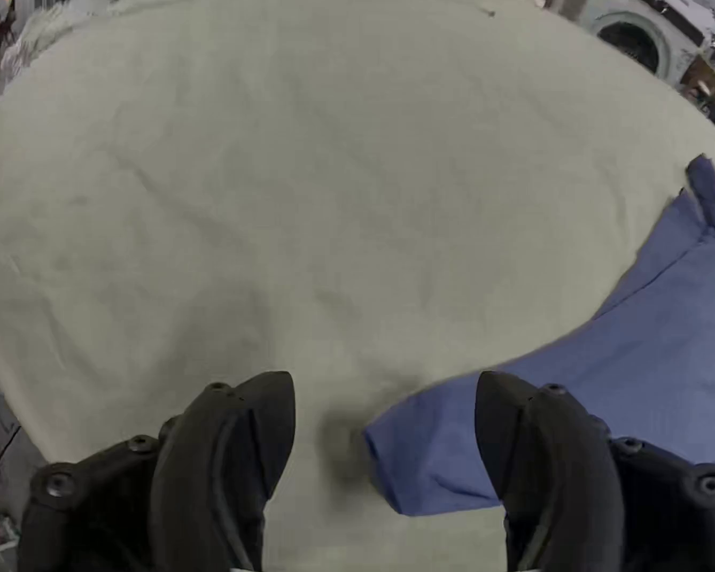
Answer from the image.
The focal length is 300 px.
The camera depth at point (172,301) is 13.8 cm.
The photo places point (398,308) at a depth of 15.2 cm.
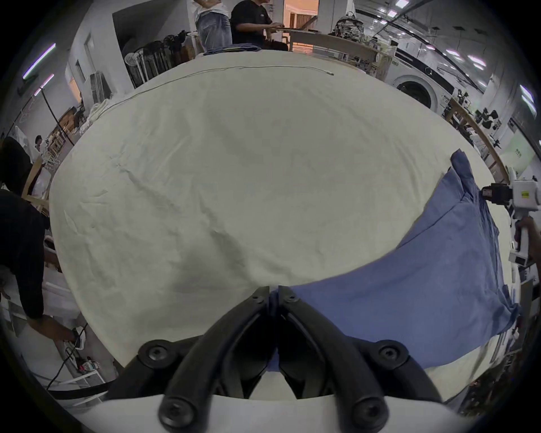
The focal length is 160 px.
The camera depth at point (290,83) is 26.7 cm.
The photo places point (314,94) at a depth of 24.9 cm.
